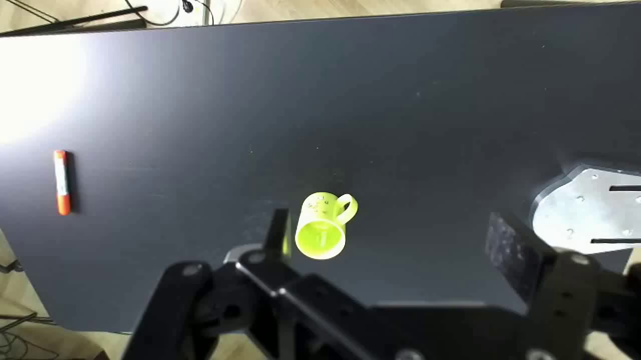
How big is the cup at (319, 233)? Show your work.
Real size ≈ 12.5 cm
Edge pixels: (311, 258), (334, 195)
Size in pixels = √((334 − 311)² + (258 − 195)²) = 67 px
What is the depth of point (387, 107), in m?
0.620
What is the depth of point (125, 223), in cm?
77.3
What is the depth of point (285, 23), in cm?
56.4
